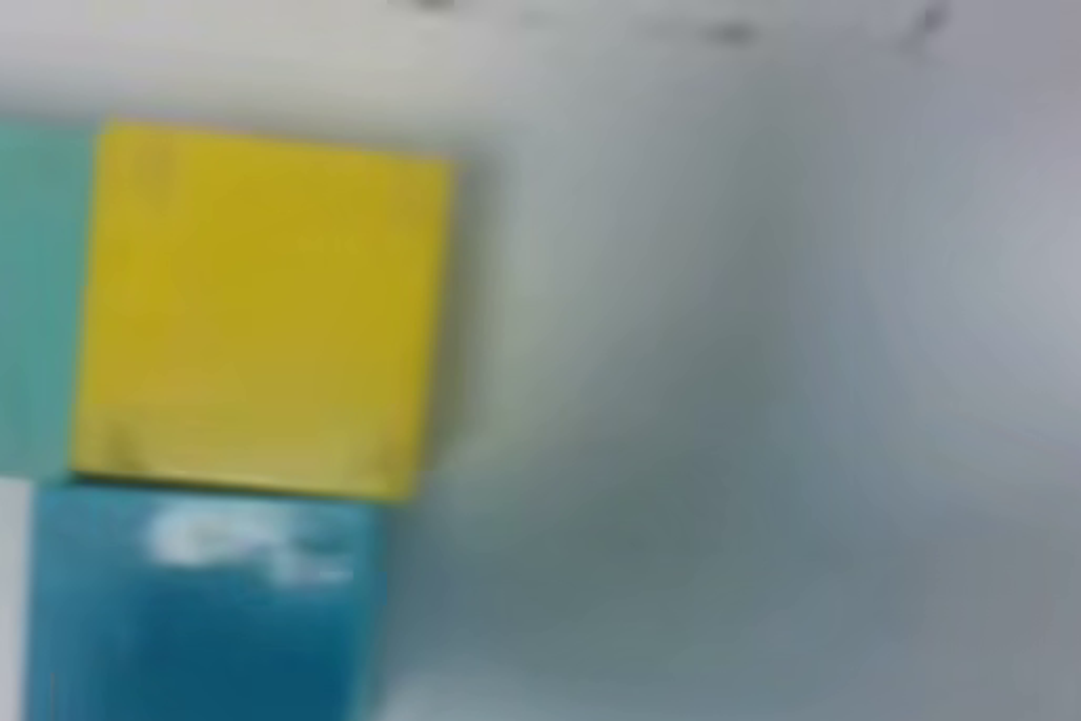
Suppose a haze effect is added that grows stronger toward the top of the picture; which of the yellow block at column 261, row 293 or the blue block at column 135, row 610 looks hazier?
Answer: the yellow block
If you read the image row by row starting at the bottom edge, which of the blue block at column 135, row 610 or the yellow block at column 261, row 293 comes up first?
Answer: the blue block
